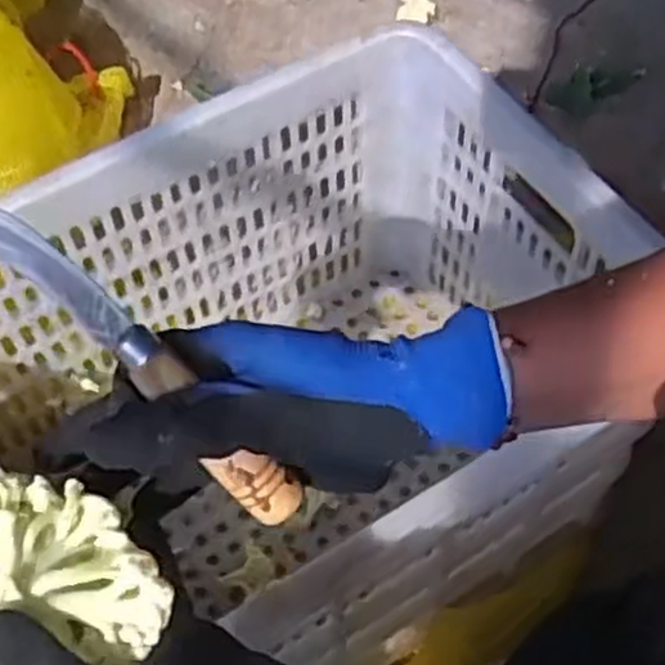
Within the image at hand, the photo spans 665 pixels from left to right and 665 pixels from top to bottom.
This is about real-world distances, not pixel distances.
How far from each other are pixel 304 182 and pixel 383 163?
0.248ft

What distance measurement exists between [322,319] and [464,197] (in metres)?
0.205

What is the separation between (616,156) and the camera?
3.448ft

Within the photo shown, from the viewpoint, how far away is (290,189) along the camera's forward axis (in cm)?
81.7

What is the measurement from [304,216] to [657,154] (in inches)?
17.72

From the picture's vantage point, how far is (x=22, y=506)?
1.161 ft

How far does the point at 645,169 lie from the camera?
1.049 metres

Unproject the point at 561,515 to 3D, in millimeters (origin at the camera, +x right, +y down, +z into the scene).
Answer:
(190, 151, 761)

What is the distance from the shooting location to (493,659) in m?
0.740

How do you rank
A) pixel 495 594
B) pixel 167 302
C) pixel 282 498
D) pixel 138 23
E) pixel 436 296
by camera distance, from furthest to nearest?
pixel 138 23 > pixel 436 296 > pixel 167 302 > pixel 495 594 > pixel 282 498

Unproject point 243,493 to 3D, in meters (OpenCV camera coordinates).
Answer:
(-0.036, 0.065, 0.371)

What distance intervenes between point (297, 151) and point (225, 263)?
0.401ft

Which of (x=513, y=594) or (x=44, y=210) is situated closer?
(x=44, y=210)

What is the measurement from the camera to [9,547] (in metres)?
0.344

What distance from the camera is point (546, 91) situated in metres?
1.097

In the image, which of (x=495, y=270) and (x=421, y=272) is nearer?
(x=495, y=270)

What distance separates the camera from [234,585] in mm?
480

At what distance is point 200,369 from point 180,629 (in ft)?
0.327

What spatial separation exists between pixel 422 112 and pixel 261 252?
0.626 feet

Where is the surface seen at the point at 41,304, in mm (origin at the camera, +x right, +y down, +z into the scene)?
(-228, -22, 738)

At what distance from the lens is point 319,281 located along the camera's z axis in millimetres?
938

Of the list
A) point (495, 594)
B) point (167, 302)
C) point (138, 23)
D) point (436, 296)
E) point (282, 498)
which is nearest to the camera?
point (282, 498)

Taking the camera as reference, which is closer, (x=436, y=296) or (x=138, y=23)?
(x=436, y=296)
